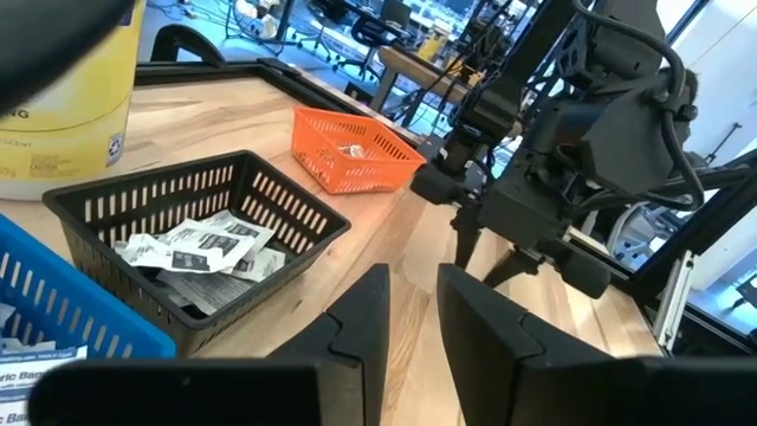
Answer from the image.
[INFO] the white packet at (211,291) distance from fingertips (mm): 183
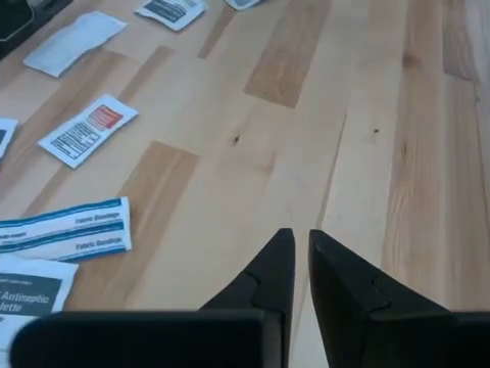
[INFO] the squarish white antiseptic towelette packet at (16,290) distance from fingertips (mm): 161
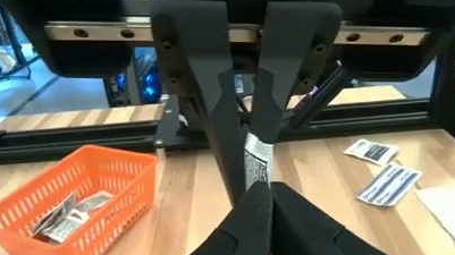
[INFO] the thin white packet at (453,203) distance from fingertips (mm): 376
